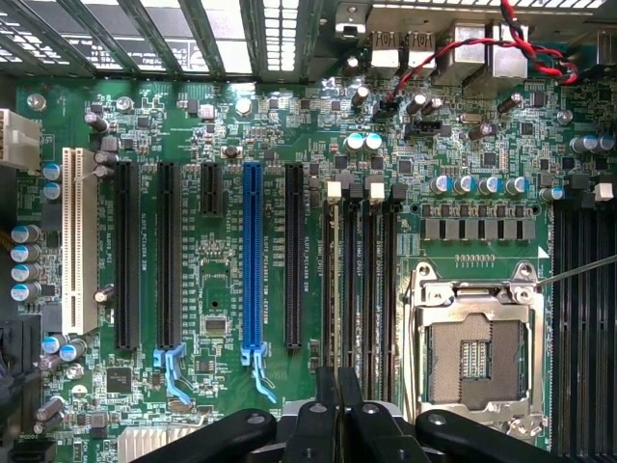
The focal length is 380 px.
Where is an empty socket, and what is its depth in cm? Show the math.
Location: (472, 356)
Endpoints: (416, 344), (544, 344)
Span in the image = 544 − 416 = 128 px
True span ≈ 7.1 cm
Depth = focal length × true span / span in the image = 380 × 7.1 / 128 = 21.1 cm
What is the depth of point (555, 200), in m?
0.200
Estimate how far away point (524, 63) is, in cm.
17.3
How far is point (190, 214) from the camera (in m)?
0.192
